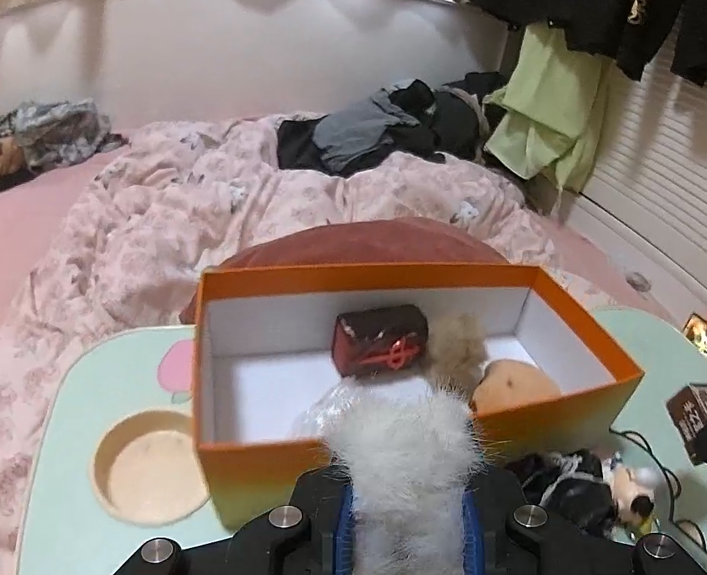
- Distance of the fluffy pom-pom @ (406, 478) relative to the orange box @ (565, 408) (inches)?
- 5.3 in
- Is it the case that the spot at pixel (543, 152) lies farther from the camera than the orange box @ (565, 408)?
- yes
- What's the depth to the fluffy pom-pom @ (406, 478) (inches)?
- 3.5 in
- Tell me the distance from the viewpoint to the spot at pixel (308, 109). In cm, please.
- 135.5 cm
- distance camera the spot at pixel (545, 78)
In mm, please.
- 972 mm
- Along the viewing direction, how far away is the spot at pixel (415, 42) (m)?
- 1.302 m
